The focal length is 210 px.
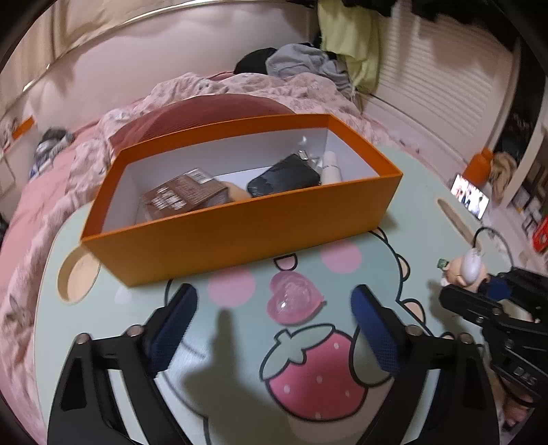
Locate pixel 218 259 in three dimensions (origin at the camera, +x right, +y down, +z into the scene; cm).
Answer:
(-4.0, 2.2, 15.0)

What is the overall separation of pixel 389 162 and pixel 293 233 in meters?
0.099

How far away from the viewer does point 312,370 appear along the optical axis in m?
0.113

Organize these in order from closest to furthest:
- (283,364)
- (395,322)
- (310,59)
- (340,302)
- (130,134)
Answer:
(395,322)
(283,364)
(340,302)
(130,134)
(310,59)

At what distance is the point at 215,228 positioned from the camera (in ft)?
0.403

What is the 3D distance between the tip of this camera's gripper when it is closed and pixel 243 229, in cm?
3.9

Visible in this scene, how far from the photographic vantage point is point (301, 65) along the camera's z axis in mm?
808

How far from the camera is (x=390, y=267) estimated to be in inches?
6.41

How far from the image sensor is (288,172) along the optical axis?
180 millimetres

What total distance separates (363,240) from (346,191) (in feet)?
0.228

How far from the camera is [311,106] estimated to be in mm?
539

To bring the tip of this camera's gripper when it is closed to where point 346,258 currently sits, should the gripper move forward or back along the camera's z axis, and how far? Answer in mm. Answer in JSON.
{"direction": "forward", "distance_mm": 39}

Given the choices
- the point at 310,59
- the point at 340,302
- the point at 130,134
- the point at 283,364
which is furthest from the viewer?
the point at 310,59

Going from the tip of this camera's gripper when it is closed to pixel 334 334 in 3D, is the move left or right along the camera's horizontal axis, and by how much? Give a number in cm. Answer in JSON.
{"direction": "right", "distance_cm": 4.3}

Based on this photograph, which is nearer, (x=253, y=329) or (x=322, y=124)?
(x=253, y=329)

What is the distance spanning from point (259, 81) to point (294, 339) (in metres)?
1.033

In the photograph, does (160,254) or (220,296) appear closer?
(160,254)

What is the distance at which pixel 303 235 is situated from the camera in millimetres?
157

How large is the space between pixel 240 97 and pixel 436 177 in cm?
34.1

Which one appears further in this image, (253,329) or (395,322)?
(253,329)

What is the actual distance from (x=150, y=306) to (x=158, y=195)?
0.086m

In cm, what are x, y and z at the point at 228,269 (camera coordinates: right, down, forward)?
(-3.5, 3.1, 16.2)

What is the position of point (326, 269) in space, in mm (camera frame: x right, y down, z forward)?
(43, 32, 163)

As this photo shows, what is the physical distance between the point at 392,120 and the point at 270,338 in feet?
2.989

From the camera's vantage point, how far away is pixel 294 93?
66.7cm

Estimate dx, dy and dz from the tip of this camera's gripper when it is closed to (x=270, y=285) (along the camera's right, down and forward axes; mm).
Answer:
(-2, 7, 24)

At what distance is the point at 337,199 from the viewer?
0.135 m
